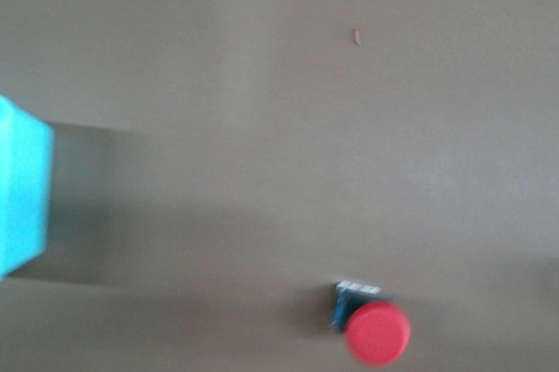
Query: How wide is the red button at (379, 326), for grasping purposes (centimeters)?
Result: 4.1
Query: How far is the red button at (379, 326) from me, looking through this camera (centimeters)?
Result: 30.3
